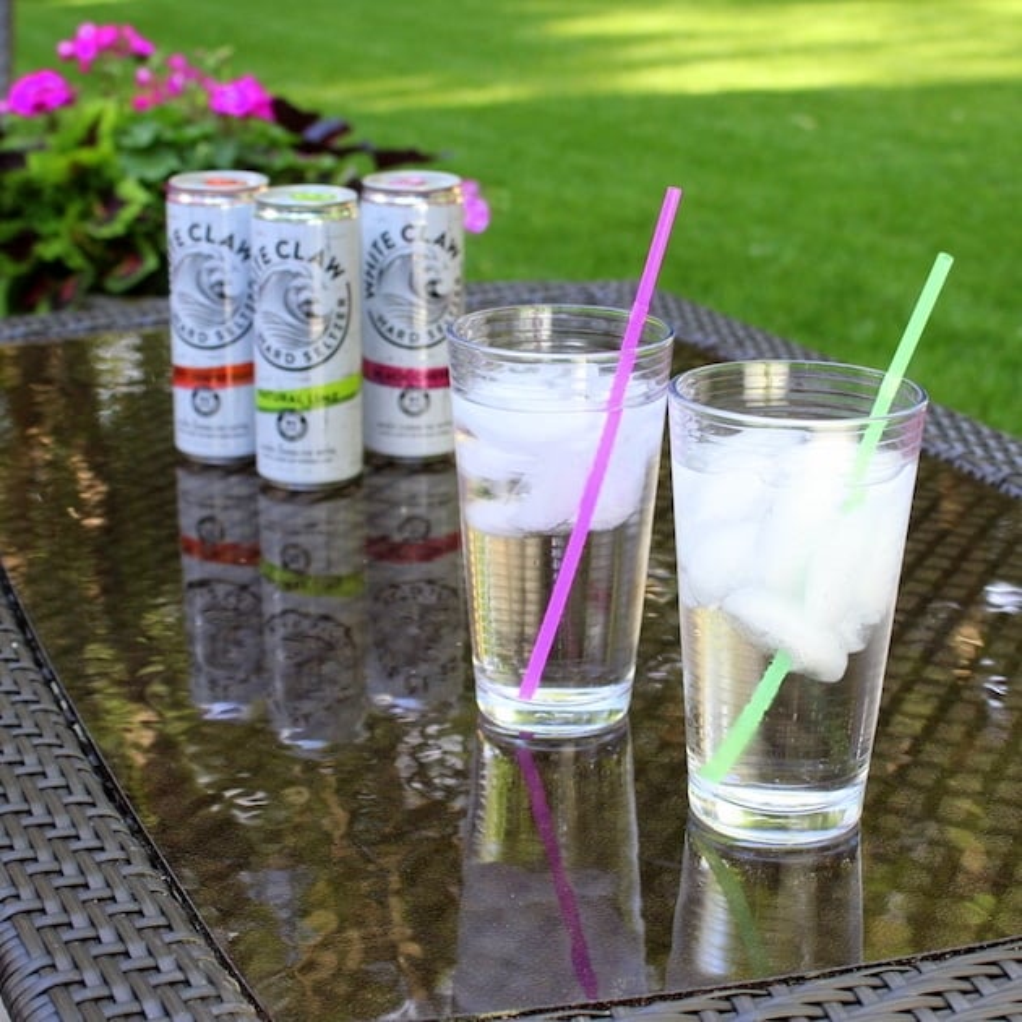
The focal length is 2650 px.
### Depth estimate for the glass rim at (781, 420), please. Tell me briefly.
88.1 centimeters.

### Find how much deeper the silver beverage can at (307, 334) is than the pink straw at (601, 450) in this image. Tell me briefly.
by 31.8 centimeters

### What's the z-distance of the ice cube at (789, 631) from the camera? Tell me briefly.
It's about 89.4 centimeters away.

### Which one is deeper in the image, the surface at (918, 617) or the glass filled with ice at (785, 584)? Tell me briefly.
The more distant is the surface at (918, 617).

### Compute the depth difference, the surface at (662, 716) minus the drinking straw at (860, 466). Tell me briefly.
Around 16.7 centimeters, I think.

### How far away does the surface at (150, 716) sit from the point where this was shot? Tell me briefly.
Depth: 105.4 centimeters.

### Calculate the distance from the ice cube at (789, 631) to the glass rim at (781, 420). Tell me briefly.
Straight line: 7.2 centimeters.

